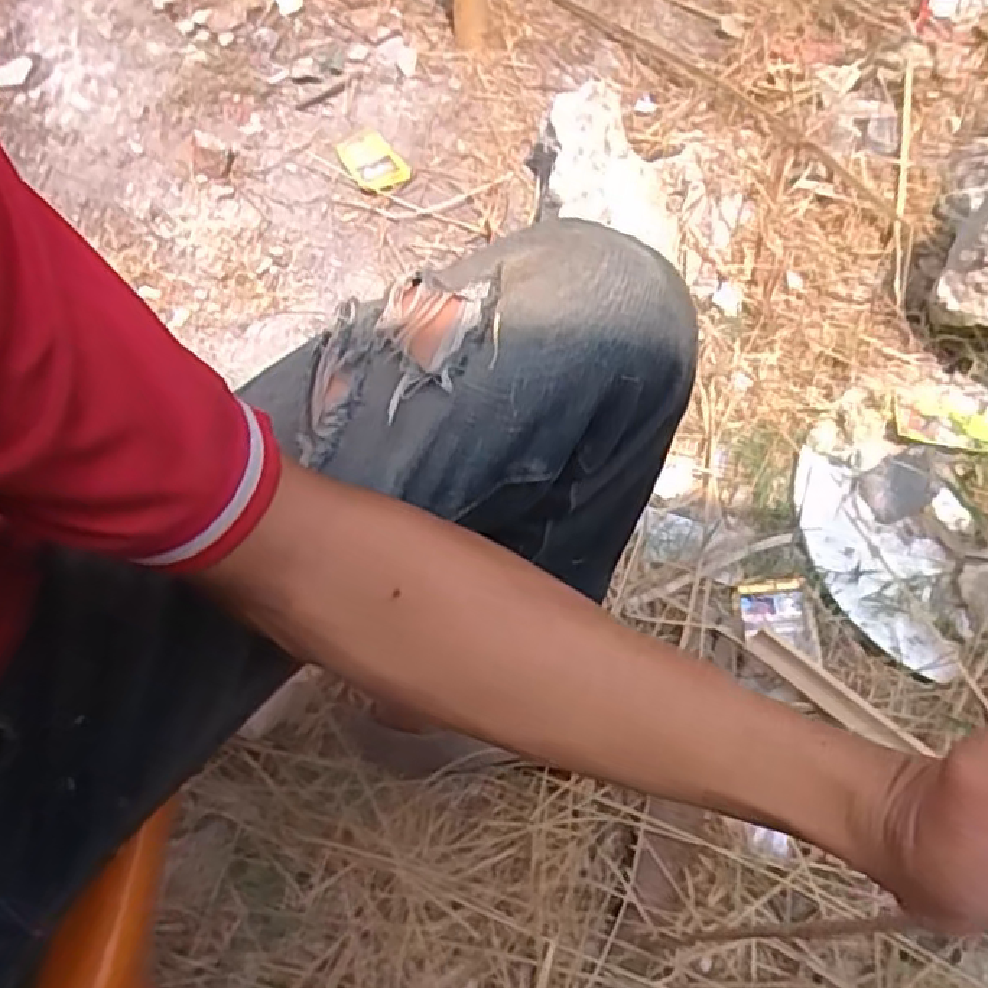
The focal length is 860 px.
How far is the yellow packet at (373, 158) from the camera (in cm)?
113.3
